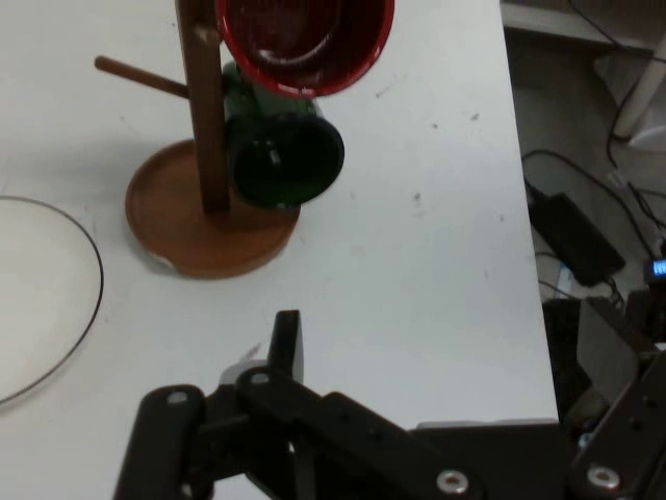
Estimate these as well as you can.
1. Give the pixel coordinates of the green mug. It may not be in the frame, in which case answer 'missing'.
286,155
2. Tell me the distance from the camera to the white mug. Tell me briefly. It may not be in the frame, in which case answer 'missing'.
missing
